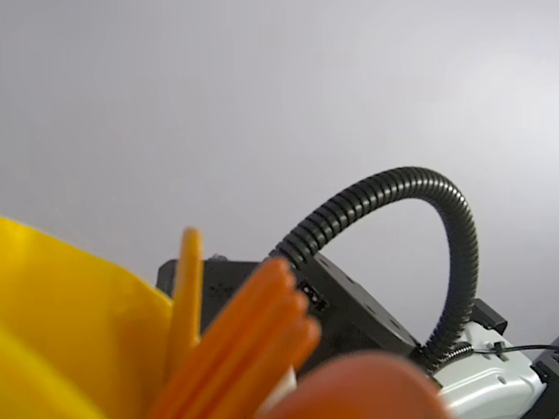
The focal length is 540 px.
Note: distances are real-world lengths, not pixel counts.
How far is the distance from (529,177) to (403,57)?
0.216m

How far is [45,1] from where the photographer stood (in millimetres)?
668

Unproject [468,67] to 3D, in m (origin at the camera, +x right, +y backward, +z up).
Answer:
(0.225, -0.751, 0.164)

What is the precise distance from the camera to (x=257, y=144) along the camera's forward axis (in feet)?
2.365

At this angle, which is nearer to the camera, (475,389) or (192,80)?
(475,389)

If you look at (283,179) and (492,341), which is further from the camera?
(283,179)

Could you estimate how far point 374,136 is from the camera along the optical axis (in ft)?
2.434

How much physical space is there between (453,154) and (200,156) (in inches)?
12.77

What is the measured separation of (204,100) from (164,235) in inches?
6.82

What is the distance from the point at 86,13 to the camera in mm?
677

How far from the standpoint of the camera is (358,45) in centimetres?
73.0

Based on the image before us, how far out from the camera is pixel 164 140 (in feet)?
2.305

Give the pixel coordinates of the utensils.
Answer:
[246, 367]

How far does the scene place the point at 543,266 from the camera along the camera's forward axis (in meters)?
0.785

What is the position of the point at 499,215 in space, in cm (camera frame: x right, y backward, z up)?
(27.2, -77.2, -1.0)

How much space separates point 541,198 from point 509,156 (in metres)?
0.066

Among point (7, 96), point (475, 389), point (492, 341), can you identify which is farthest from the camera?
point (7, 96)

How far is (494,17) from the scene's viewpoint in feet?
2.462
